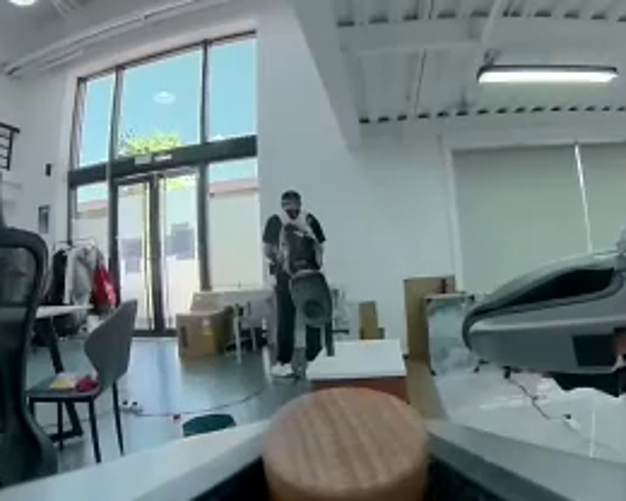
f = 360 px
Question: Would you say the spot at (321, 148) or the spot at (371, 360) is farther from the camera? Reply in plain English.
Answer: The spot at (321, 148) is further.

Question: Would you say the spot at (547, 191) or the spot at (116, 73) is farther from the camera? Reply in plain English.
Answer: The spot at (116, 73) is further.

Question: Would you say the spot at (193, 314) or the spot at (294, 384) is farther from the camera? Reply in plain English.
Answer: The spot at (193, 314) is further.

Question: Please tell me the depth of the spot at (571, 107) as seen from the camera. Reply in plain English.
Answer: Roughly 3.46 meters.

